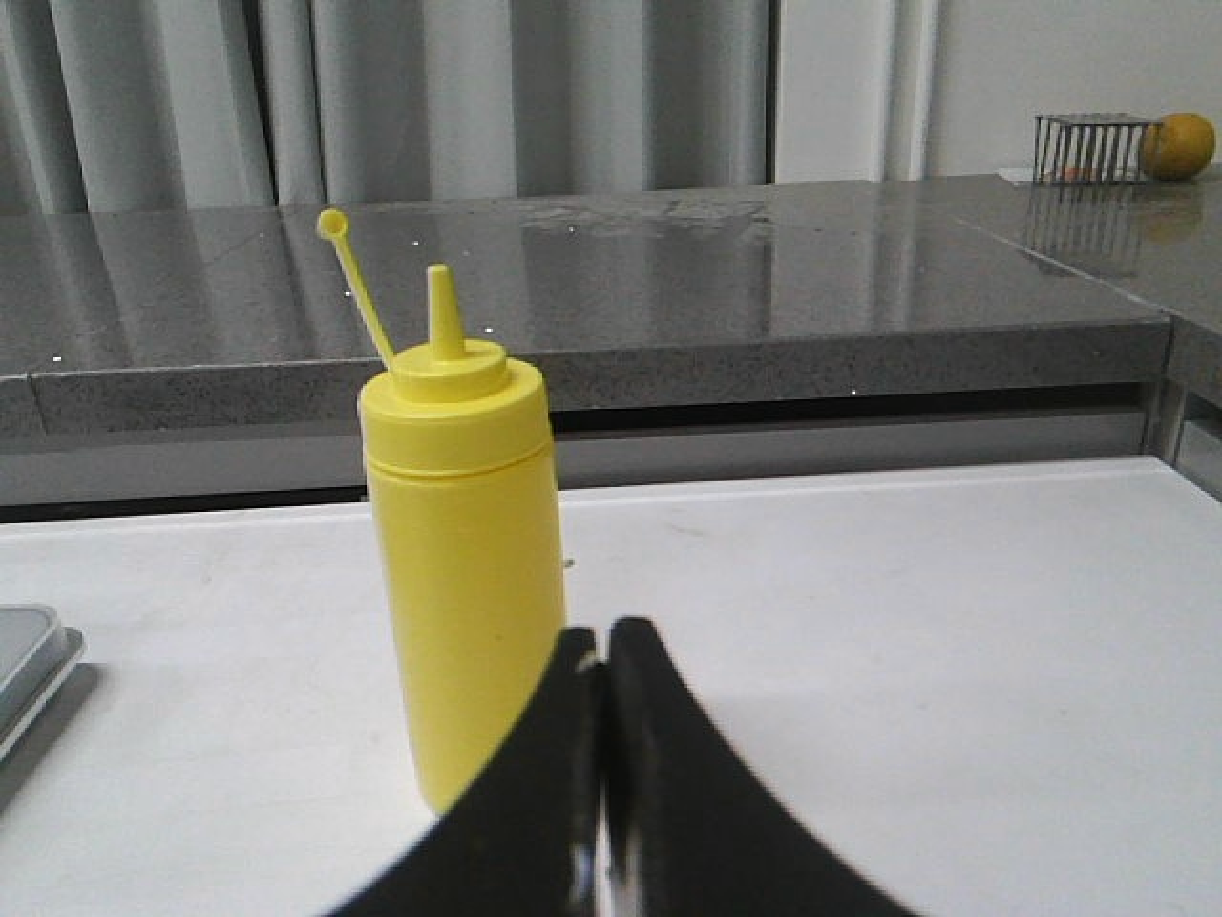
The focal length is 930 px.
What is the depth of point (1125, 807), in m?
0.327
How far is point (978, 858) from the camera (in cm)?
30.9
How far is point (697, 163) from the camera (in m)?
1.184
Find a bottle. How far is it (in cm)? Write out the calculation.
Pixel: (455, 430)
Edges: (373, 513), (553, 480)
Apparent size = sqrt((553 - 373)^2 + (513 - 480)^2) = 183 px
Actual size ≈ 5.6 cm
Distance from the camera = focal length * actual size / apparent size = 930 * 5.6 / 183 = 28.5 cm
